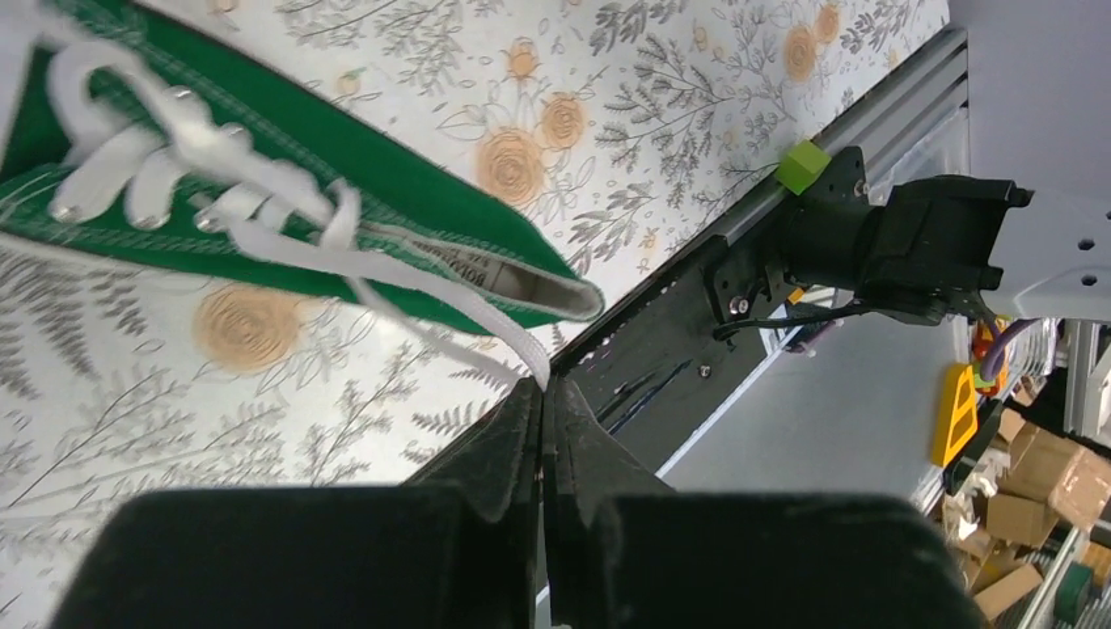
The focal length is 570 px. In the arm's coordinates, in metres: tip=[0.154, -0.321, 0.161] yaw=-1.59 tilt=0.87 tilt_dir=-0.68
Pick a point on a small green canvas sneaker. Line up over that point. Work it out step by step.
Small green canvas sneaker: pixel (182, 167)
Going straight down, the gripper lands at: (370, 304)
Gap right in the picture ≈ -0.071 m
Gap up in the picture ≈ 0.060 m
Picture right, in the arm's axes = (cos(yaw), sin(yaw)) = (cos(-1.59), sin(-1.59)) = (-0.019, -1.000)
Picture up, in the arm's axes = (-sin(yaw), cos(yaw)) = (1.000, -0.019)
Move = gap right × picture right + gap up × picture up = -0.071 × (-0.019, -1.000) + 0.060 × (1.000, -0.019) = (0.061, 0.070) m
New position = tip + move = (0.154, -0.321) + (0.061, 0.070) = (0.215, -0.251) m
Distance to move = √(0.061² + 0.070²) = 0.093 m
Lined up before moving (within 0.02 m)? 0.093 ≥ 0.02, so no
